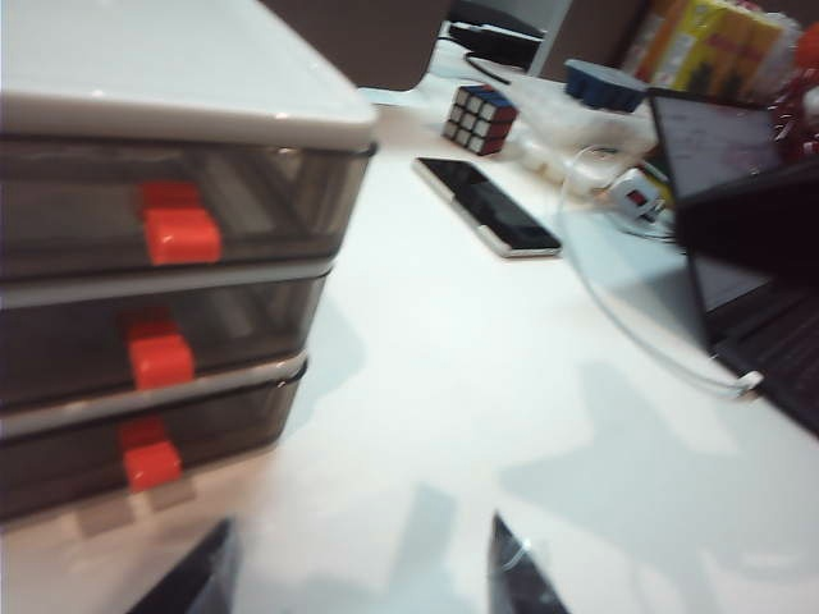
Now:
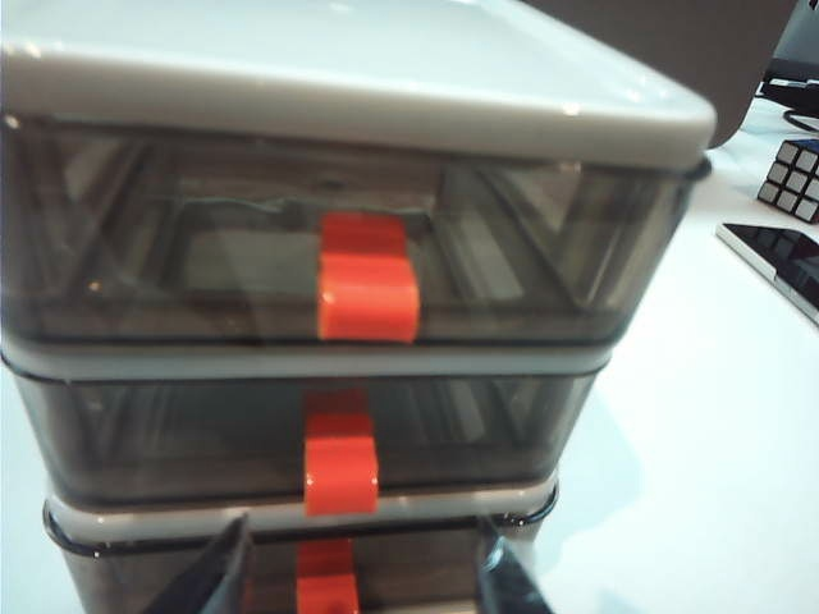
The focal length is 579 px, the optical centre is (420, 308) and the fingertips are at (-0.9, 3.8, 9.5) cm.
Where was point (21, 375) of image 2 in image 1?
out of view
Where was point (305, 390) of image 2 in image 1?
[118, 308]
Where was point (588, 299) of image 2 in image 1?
[317, 228]
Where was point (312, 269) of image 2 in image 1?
[133, 219]
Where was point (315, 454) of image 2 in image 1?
[141, 351]
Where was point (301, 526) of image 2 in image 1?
[128, 408]
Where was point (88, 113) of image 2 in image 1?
out of view
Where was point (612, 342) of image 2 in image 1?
[334, 254]
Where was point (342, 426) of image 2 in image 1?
[156, 329]
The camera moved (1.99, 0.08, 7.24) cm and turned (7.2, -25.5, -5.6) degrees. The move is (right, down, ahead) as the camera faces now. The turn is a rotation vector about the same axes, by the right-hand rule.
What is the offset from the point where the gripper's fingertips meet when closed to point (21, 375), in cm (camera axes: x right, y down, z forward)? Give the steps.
Match in image 1: out of view, so can't triangulate
Estimated depth ≈ 11.2 cm
Right of the camera = (x - centre x) * depth / focal length = (21 - 420) * 11.2 / 579 = -7.7 cm
Down from the camera = (y - centre y) * depth / focal length = (375 - 308) * 11.2 / 579 = 1.3 cm
From the fingertips = (right, down, depth) - fingertips = (-7.7, 1.3, 11.2) - (-0.9, 3.8, 9.5) = (-6.8, -2.5, 1.7) cm
Between the fingers? no
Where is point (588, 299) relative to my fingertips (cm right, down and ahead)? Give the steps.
Match in image 1: (317, 228)
Lens distortion: small
Without the rotation = (317, 228) rotated by (-7.2, 25.5, 5.6) degrees = (584, 305)
Disparity in y = 305 - 299 = 6 px, too small to triangulate
Estimated depth ≈ 12.6 cm
Right of the camera = (x - centre x) * depth / focal length = (588 - 420) * 12.6 / 579 = 3.7 cm
Down from the camera = (y - centre y) * depth / focal length = (299 - 308) * 12.6 / 579 = -0.2 cm
From the fingertips = (right, down, depth) - fingertips = (3.7, -0.2, 12.6) - (-0.9, 3.8, 9.5) = (4.6, -4.0, 3.1) cm
Between the fingers? no
